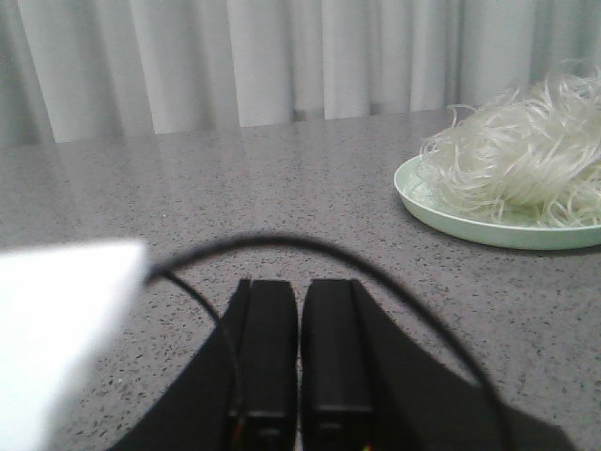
Q: Is the distance from the camera to the spot at pixel 149,250 greater than the distance to the plate near 470,228?
A: yes
Q: Is the spot at pixel 232,272 or is the spot at pixel 140,67 the farther one from the camera?
A: the spot at pixel 140,67
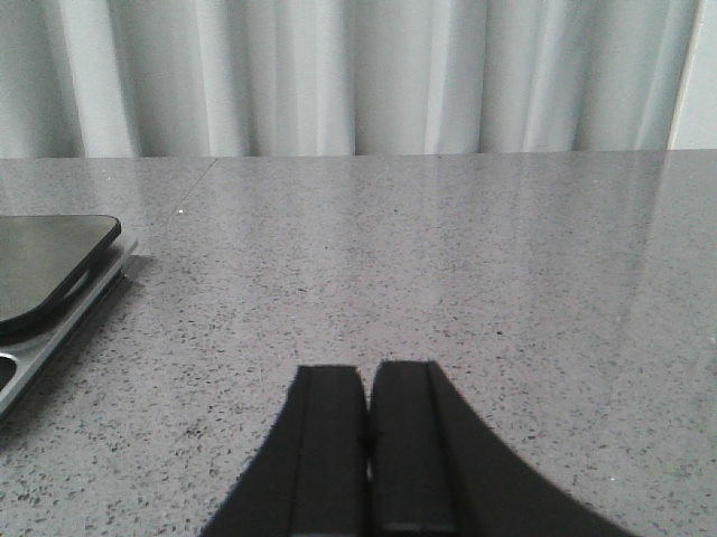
Q: Is the distance from the camera to the spot at pixel 294,458 greater than the distance to the spot at pixel 607,471?
A: no
Q: Is the spot at pixel 625,77 or is the spot at pixel 27,295 the farther one from the camera?
A: the spot at pixel 625,77
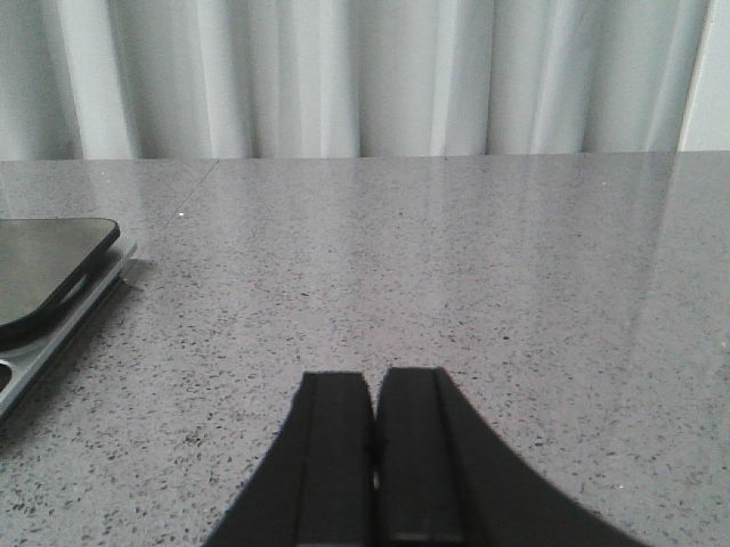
Q: Is the distance from the camera to the spot at pixel 441,488 greater than the distance to the spot at pixel 339,78?
A: no
Q: Is the spot at pixel 332,280 or is the spot at pixel 259,52 the farther one from the camera?
A: the spot at pixel 259,52
